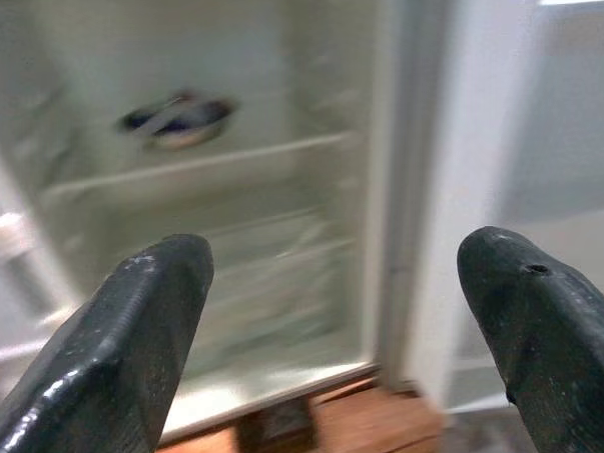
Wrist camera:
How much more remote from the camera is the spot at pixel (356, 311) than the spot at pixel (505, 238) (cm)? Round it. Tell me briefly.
Roughly 61cm.
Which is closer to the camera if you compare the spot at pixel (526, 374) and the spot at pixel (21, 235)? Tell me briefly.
The spot at pixel (526, 374).
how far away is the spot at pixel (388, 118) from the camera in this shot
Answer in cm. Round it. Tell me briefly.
Depth: 46cm.
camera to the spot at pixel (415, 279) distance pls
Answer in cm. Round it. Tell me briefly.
Roughly 54cm from the viewpoint.
